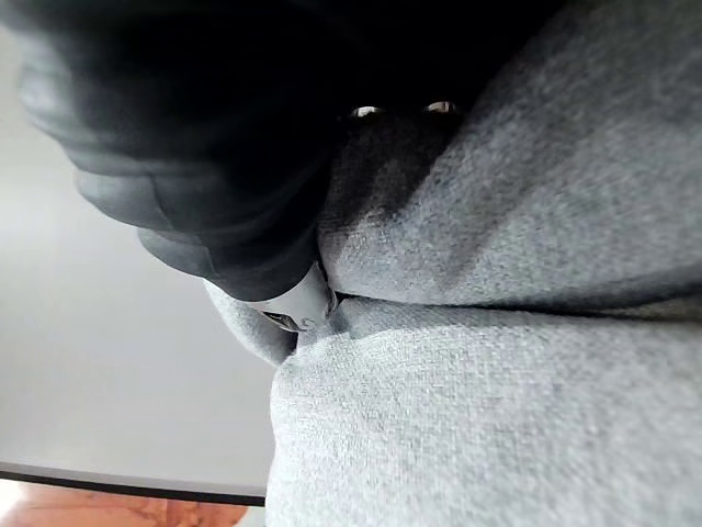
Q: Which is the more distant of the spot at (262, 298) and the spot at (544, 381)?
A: the spot at (262, 298)
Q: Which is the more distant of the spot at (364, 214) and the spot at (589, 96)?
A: the spot at (364, 214)
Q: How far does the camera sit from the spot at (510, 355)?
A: 6.6 centimetres
